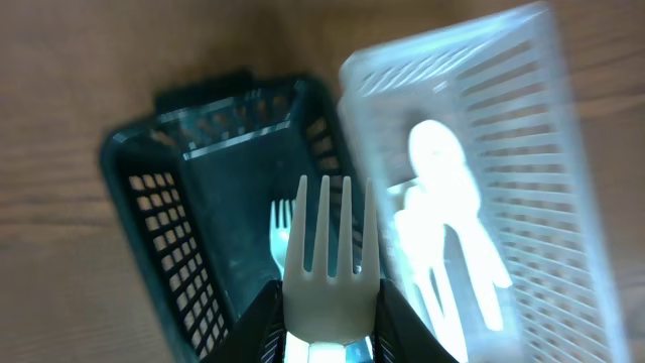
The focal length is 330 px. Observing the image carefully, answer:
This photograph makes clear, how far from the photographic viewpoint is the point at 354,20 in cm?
26.9

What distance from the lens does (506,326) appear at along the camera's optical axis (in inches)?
11.79

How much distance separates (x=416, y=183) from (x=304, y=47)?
0.476ft

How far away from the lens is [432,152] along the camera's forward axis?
0.28m

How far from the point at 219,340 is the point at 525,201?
0.25 m

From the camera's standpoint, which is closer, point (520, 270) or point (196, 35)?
point (196, 35)

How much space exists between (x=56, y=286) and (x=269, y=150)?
0.19 meters

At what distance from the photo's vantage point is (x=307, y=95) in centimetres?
19.7

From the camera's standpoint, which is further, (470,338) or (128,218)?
(470,338)

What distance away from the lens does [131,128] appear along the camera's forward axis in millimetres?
167

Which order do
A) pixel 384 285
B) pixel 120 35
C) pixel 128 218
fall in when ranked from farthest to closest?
pixel 120 35, pixel 128 218, pixel 384 285

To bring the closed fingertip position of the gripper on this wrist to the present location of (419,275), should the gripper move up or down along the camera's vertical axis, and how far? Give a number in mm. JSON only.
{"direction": "down", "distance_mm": 47}

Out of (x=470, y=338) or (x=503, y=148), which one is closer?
(x=503, y=148)

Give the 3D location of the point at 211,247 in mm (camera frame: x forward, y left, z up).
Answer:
(255, 89, -51)

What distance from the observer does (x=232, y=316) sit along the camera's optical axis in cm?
25.8

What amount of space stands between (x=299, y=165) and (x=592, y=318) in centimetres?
24.0

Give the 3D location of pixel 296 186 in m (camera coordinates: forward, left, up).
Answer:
(0.266, 0.023, -0.003)

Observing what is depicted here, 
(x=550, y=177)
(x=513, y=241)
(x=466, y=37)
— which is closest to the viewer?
(x=466, y=37)

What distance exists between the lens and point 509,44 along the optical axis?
8.22 inches

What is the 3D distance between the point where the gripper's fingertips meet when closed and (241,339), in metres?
0.04

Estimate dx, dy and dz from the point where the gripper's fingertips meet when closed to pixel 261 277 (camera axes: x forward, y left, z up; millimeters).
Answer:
(168, 50, -43)

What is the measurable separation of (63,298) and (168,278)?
132mm

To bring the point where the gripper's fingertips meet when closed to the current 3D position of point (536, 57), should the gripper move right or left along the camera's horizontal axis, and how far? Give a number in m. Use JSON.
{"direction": "right", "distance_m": 0.130}

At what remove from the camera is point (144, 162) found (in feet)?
0.64

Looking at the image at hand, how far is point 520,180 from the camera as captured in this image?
0.810 ft

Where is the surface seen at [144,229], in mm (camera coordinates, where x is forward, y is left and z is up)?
(177, 98, -25)

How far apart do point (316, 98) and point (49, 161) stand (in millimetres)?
210
